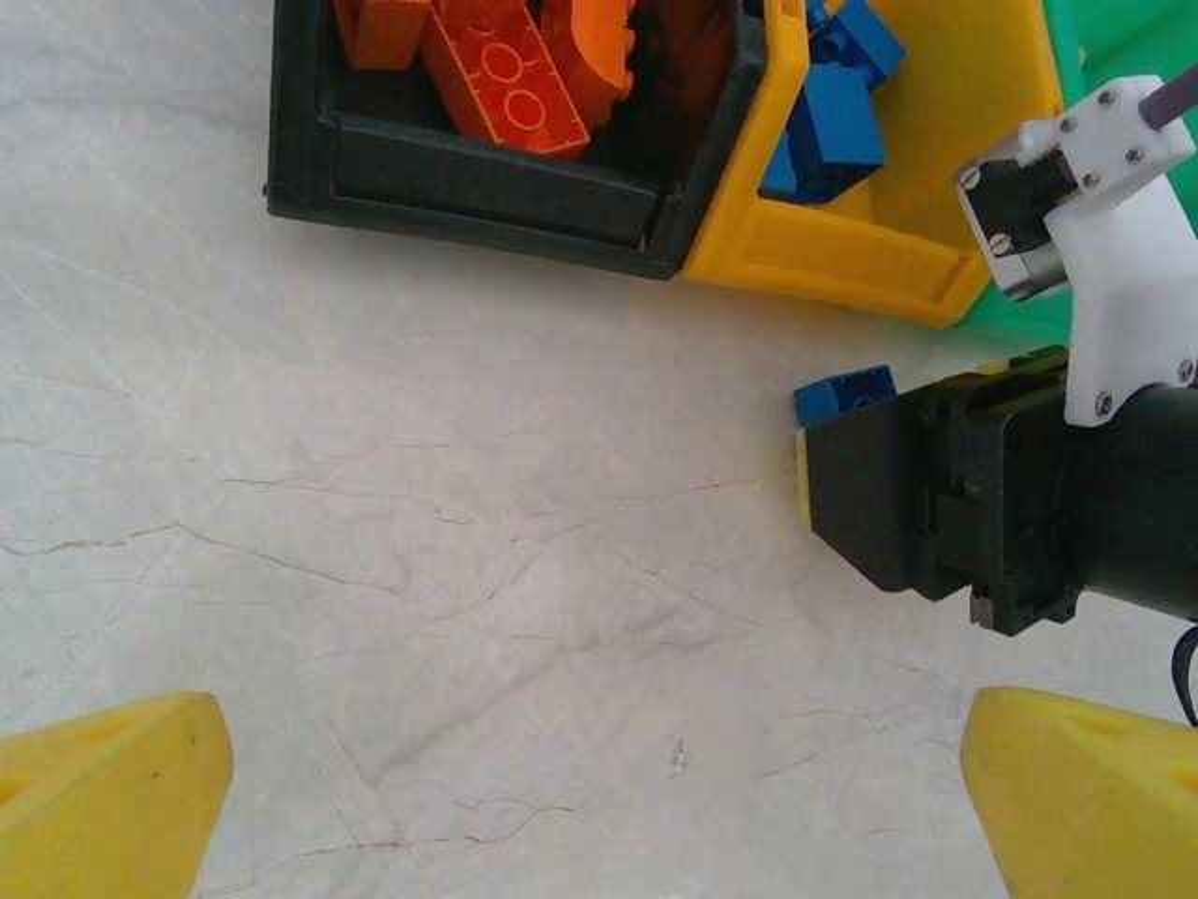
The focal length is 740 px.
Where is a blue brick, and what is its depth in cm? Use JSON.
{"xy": [830, 397], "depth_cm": 25.7}
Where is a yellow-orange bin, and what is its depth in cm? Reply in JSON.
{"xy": [888, 248], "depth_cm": 24.7}
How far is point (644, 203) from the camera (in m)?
0.21
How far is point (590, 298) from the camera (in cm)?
25.1
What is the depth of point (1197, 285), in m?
0.18
